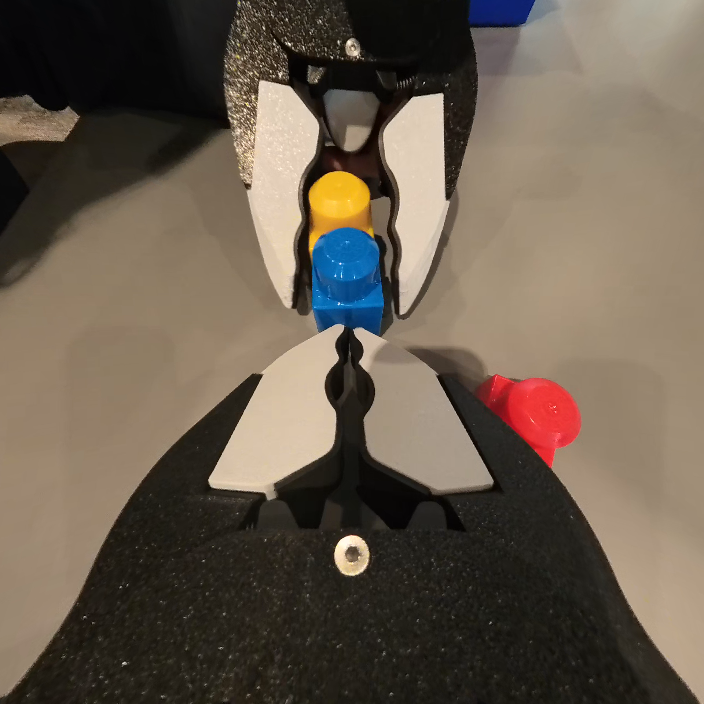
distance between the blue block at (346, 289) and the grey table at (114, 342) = 5.5 inches
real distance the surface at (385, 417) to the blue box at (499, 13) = 16.0 inches
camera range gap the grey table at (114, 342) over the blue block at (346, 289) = 1.8 inches
